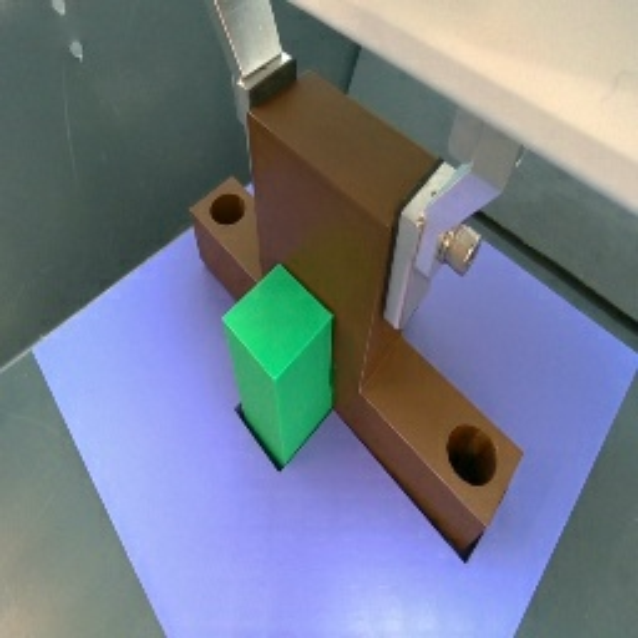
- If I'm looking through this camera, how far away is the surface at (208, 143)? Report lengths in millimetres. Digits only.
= 318
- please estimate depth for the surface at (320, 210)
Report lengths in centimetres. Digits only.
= 12.2
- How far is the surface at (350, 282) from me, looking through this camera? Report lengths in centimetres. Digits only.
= 12.8
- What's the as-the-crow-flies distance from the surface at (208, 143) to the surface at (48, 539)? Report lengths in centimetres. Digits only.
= 23.3
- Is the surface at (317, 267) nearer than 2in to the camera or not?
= No
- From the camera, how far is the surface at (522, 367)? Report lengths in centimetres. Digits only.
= 19.8
